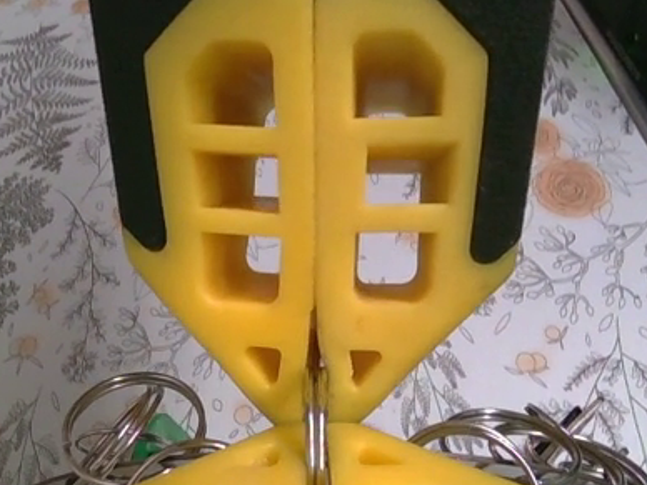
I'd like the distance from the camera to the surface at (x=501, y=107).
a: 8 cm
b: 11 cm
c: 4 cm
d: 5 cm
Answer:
a
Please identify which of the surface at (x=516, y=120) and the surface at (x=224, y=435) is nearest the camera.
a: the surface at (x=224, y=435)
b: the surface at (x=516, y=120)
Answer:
b
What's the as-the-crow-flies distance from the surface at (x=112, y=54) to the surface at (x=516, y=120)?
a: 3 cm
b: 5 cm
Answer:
b
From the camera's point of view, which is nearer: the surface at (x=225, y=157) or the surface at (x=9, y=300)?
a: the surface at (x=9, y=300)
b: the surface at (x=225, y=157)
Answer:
b
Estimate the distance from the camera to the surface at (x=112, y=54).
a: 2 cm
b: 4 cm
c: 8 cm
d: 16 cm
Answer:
c
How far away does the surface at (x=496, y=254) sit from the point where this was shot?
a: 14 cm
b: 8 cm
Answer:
b
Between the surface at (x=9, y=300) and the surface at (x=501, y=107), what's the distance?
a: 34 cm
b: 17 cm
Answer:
a
